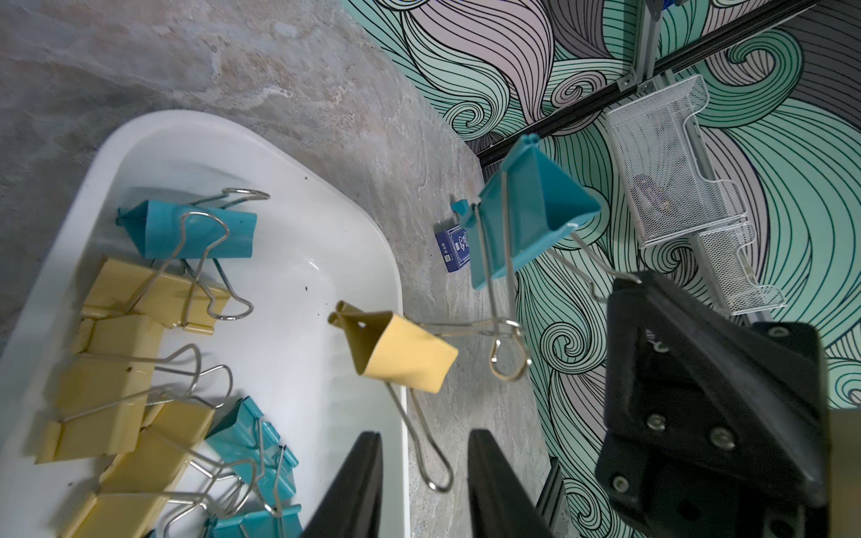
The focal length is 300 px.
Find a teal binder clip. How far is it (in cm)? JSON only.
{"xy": [243, 438], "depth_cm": 15.0}
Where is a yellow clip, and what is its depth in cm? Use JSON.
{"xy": [396, 352], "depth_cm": 9.3}
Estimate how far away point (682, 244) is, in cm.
60.4
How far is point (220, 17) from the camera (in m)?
0.225
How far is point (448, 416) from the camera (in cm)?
35.7
